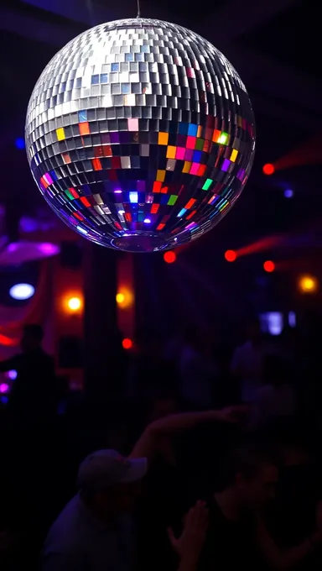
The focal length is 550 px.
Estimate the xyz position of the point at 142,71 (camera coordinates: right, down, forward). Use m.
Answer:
(-0.02, -0.28, 0.72)

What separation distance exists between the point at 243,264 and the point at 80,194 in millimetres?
6514

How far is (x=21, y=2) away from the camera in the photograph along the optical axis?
7.54ft

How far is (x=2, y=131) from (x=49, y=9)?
121 cm

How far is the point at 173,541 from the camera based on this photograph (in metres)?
2.10

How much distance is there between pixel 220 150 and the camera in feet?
2.47

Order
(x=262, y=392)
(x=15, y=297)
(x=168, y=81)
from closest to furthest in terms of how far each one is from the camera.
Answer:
(x=168, y=81) → (x=262, y=392) → (x=15, y=297)

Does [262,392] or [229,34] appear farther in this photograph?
[262,392]

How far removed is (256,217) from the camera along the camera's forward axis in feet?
19.5

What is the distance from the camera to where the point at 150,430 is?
8.41 feet

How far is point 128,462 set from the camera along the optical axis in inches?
81.1

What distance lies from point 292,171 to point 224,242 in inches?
62.5

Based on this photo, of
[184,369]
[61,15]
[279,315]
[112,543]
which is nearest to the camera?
[112,543]

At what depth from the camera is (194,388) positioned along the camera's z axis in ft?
11.9

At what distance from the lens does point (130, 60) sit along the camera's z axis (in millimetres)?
719

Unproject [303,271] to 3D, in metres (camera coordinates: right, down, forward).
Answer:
(2.13, -0.21, 8.19)

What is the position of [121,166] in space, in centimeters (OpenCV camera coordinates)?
(-5, -15, 72)

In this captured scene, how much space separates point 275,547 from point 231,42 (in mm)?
2267

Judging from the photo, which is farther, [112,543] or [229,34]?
[229,34]

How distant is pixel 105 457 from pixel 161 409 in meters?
0.78

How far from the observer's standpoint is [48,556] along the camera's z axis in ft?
6.20

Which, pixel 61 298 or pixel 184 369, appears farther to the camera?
pixel 61 298

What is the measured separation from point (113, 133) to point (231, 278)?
682cm
